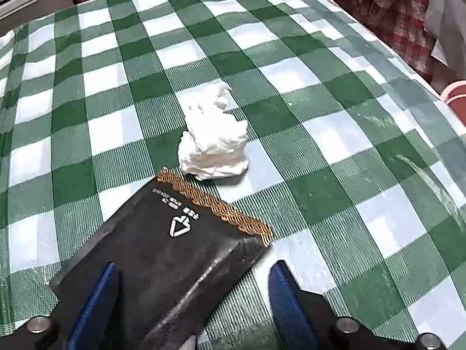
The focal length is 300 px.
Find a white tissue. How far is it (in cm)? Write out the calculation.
Position in the image: (212, 146)
Edges: (188, 130), (246, 130)
Span in pixels = 246 − 188 = 58 px
True span ≈ 2.6 cm
Depth = focal length × true span ÷ span in pixels = 300 × 2.6 ÷ 58 = 13.4 cm
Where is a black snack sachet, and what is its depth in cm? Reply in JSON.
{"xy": [182, 246], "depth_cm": 12.5}
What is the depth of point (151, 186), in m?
0.154
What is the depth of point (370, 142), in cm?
15.4
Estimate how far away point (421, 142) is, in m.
0.148
